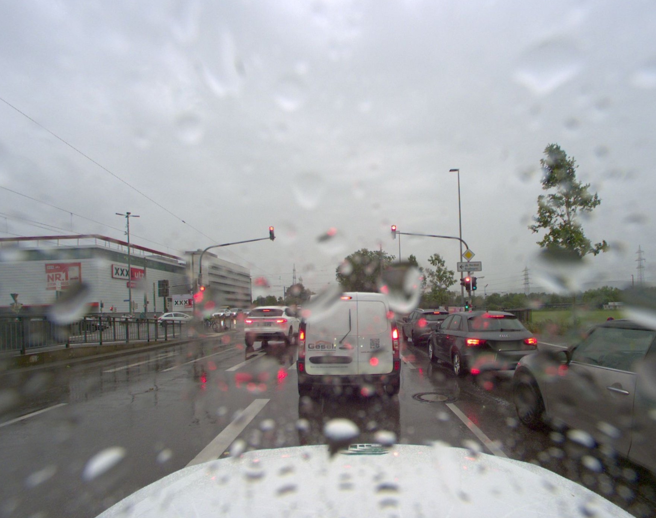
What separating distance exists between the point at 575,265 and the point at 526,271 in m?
5.53

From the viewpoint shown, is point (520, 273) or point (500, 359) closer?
point (500, 359)

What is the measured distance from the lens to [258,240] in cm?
2387

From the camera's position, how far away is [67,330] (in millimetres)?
11206

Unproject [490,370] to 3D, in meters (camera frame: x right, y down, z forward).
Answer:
(3.24, 2.16, 6.79)

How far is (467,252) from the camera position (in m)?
22.8

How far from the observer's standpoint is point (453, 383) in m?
7.01

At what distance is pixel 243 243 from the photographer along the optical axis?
79.2 feet

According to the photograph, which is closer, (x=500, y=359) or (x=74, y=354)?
(x=500, y=359)

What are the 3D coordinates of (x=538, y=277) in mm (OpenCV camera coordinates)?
(12643, 1086, 20979)

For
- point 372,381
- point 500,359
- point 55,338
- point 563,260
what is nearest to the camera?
point 372,381

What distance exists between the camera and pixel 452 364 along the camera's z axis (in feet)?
23.8

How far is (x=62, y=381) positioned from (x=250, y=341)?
587cm

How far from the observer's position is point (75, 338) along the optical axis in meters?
11.5

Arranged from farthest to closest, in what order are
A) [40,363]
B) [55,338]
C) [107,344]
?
[107,344], [55,338], [40,363]

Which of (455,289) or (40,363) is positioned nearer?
(40,363)

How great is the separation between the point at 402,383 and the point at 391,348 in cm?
60

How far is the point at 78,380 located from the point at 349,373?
32.0 ft

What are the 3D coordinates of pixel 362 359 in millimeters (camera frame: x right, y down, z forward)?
(571, 1597, 5655)

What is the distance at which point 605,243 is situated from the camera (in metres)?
14.6

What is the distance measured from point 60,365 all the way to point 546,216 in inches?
750

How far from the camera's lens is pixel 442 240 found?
2317cm

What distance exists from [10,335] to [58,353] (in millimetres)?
1420
